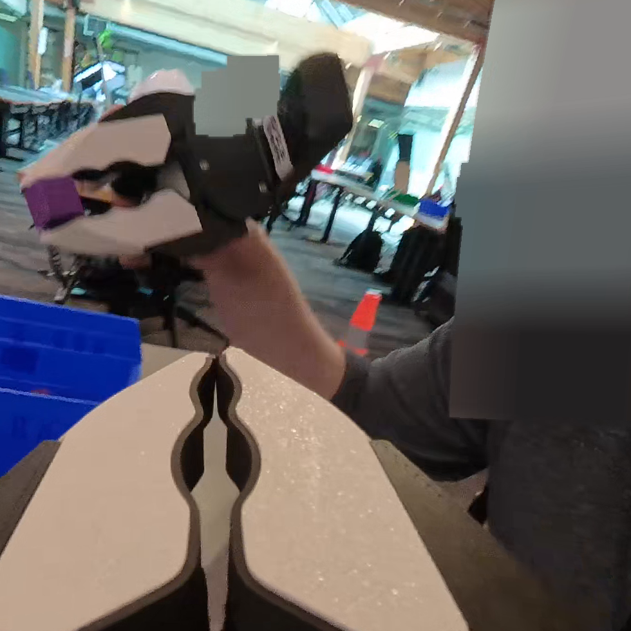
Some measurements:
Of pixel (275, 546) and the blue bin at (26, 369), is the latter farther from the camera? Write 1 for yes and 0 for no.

1

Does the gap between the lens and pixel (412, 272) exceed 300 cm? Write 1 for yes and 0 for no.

1

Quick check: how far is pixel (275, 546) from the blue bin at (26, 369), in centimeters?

61.4 cm

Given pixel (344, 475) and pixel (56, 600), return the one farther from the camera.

pixel (344, 475)

